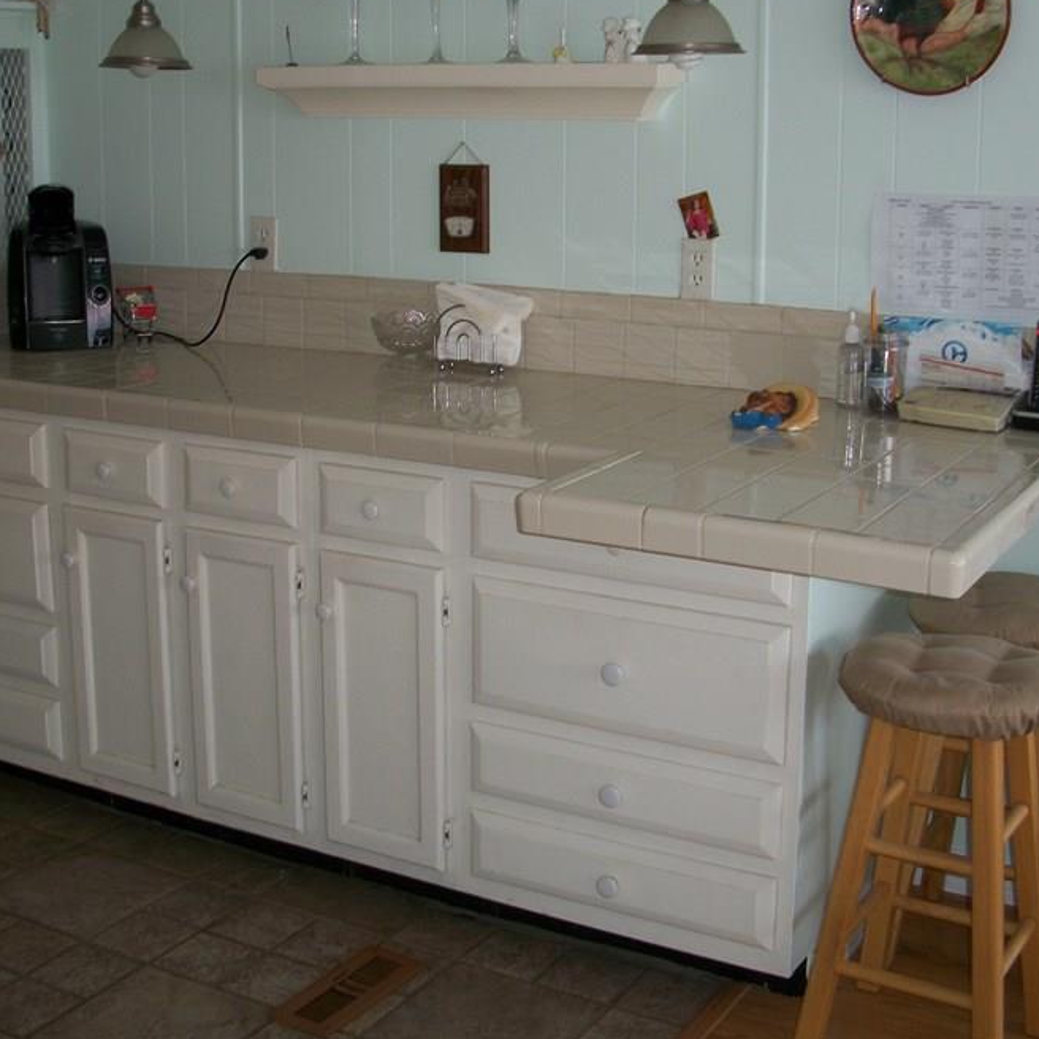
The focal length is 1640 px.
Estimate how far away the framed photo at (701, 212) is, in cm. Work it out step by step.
Edge pixels: (696, 191), (709, 240)
Real size ≈ 9.9 cm
Size in pixels = √((709 - 696)² + (240 - 191)²) = 51 px
Distance = focal length × real size / size in pixels = 1640 × 9.9 / 51 = 318.4 cm
